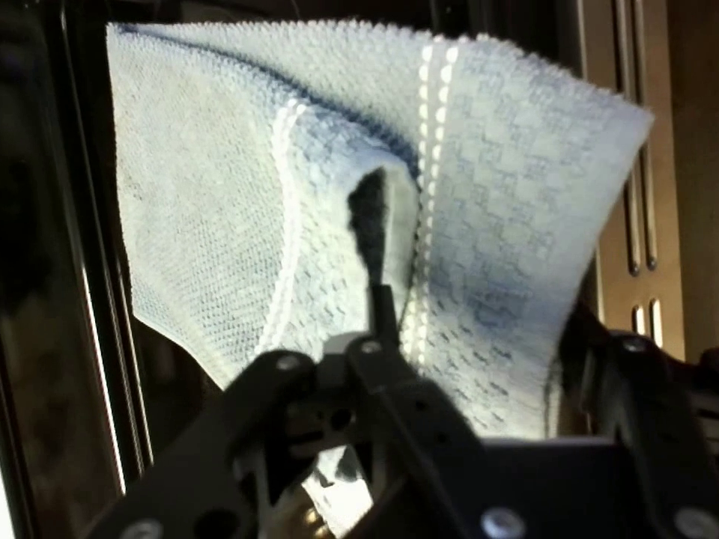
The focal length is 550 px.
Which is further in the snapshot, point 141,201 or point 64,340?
point 64,340

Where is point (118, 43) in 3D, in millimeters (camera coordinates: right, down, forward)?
(-151, -142, 350)

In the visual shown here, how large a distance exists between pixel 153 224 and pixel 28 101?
314 millimetres

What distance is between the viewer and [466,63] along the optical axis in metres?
0.15

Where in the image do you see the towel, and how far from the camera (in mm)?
(509, 150), 147 mm

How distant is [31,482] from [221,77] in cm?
50.9

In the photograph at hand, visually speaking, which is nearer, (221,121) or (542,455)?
(542,455)

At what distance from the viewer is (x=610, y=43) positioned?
0.656 ft

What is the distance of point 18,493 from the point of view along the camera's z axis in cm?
53.9

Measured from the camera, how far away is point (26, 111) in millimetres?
561

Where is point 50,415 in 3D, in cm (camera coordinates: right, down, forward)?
(-31.9, 15.1, 57.5)

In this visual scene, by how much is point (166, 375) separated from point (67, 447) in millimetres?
124

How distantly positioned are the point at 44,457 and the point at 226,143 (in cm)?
47.5

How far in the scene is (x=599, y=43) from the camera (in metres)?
0.20

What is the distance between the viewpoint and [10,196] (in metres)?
0.55

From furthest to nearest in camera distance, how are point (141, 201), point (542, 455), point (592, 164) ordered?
point (141, 201) → point (592, 164) → point (542, 455)

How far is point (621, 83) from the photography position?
209 millimetres

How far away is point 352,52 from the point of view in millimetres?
188
